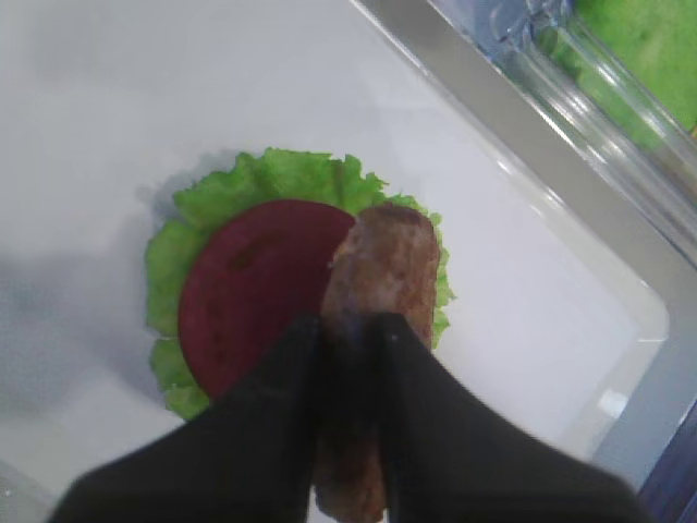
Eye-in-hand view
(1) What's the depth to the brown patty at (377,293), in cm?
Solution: 11.5 cm.
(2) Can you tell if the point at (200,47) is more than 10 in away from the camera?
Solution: No.
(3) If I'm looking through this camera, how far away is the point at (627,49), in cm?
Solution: 22.7 cm.
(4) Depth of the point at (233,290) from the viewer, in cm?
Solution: 18.7 cm.
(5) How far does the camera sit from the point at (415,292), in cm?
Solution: 12.5 cm.
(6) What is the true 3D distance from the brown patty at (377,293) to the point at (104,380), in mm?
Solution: 135 mm.
